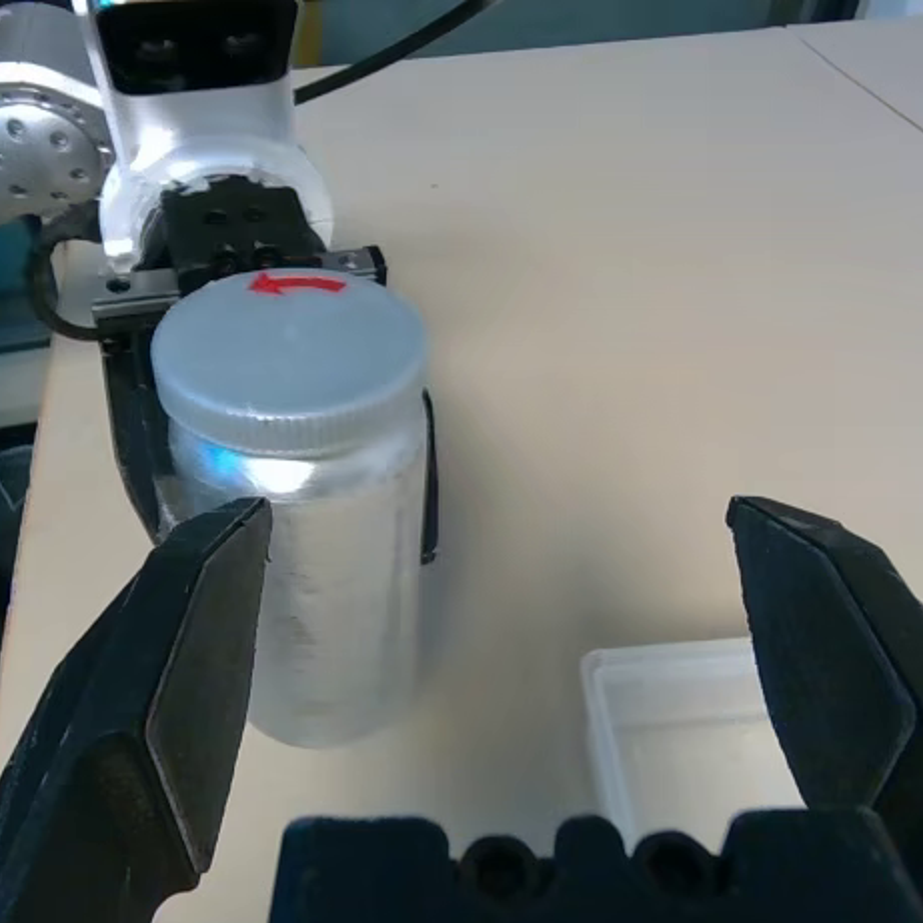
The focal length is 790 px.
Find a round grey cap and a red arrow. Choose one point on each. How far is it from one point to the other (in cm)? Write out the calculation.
Round grey cap: at (287, 361), depth ~ 13.8 cm
Red arrow: at (265, 285), depth ~ 15.1 cm
Offset in the image plane ~ 1.8 cm
Depth offset = 15.1 - 13.8 = 1.3 cm
Distance = sqrt(offset in the image plane**2 + depth offset**2) = sqrt(1.8**2 + 1.3**2) = 2.2 cm
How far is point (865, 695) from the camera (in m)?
0.084
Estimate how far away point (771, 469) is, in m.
0.349
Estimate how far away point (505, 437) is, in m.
0.366
